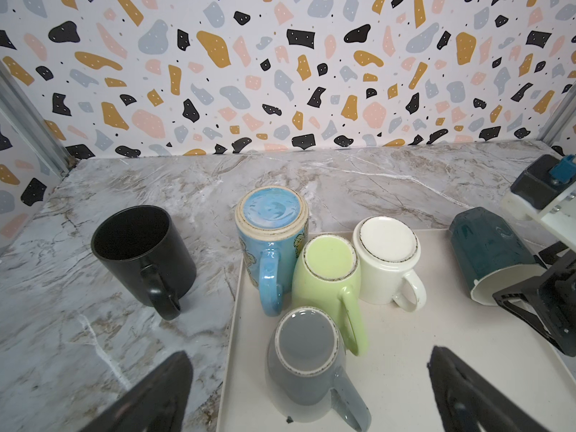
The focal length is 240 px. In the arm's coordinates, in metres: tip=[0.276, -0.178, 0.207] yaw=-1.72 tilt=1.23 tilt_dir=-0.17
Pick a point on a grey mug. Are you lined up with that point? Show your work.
Grey mug: pixel (303, 358)
Spot straight below the gripper: (301, 428)
Error right in the picture ≈ -0.001 m
Error up in the picture ≈ 0.029 m
Picture right, in the arm's axes = (cos(yaw), sin(yaw)) = (cos(-1.72), sin(-1.72)) = (-0.149, -0.989)
Picture up, in the arm's axes = (-sin(yaw), cos(yaw)) = (0.989, -0.149)
Move = error right · picture right + error up · picture up = -0.001 · (-0.149, -0.989) + 0.029 · (0.989, -0.149) = (0.029, -0.003) m
Target = tip + move = (0.276, -0.178) + (0.029, -0.003) = (0.305, -0.181) m
Length of the move = √(0.029² + (-0.003)²) = 0.029 m
Lined up (within 0.02 m)? 0.029 ≥ 0.02, so no
